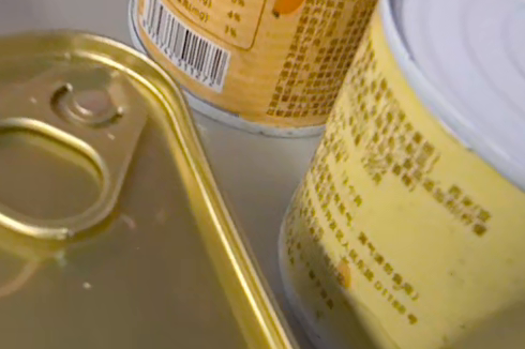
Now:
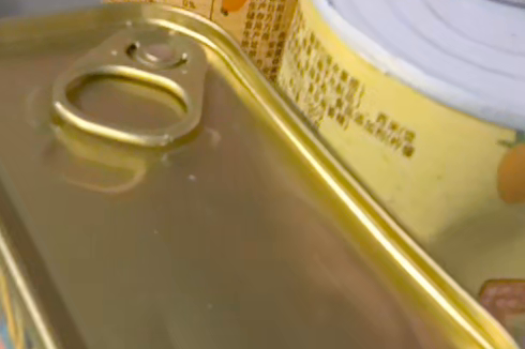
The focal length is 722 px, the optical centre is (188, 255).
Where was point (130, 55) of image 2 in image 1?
moved
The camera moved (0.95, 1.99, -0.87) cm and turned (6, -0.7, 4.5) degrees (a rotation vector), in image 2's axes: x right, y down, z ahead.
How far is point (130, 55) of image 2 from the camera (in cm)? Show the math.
In image 1: it moved, so can't triangulate
Depth by eye ~ 12.0 cm
